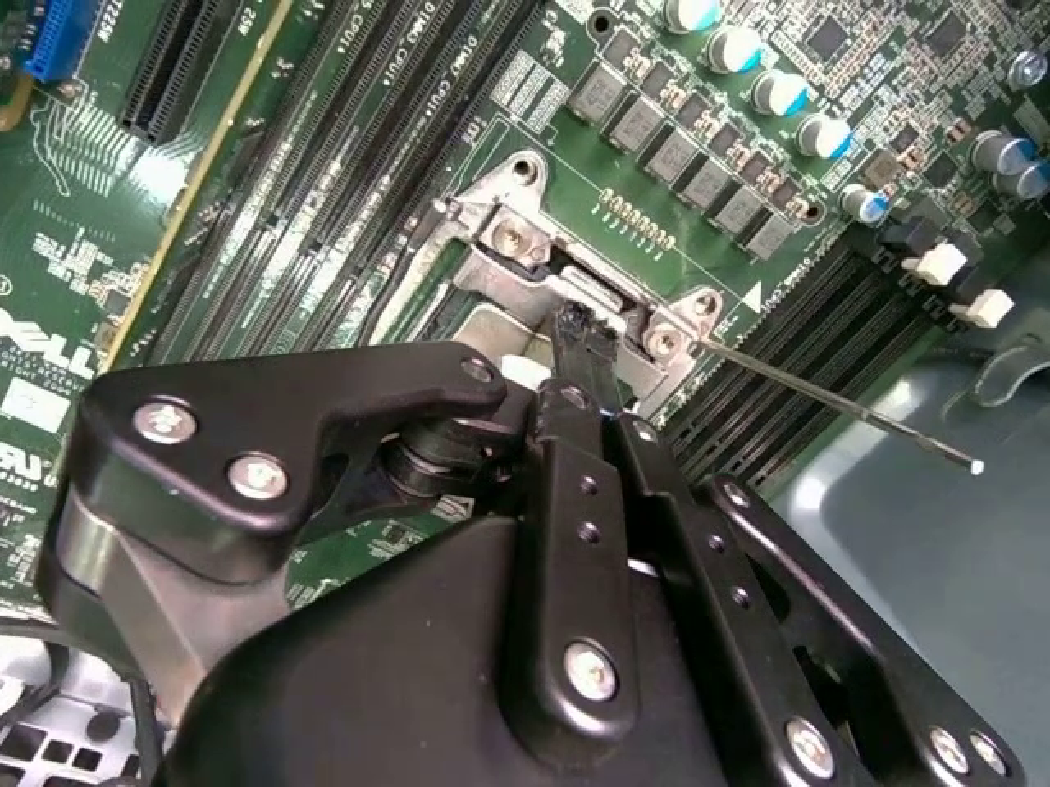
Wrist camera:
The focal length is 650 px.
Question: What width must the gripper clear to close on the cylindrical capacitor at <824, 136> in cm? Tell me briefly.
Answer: Something like 1.1 cm.

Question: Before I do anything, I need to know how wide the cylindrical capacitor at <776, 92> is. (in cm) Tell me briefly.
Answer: Roughly 1.1 cm.

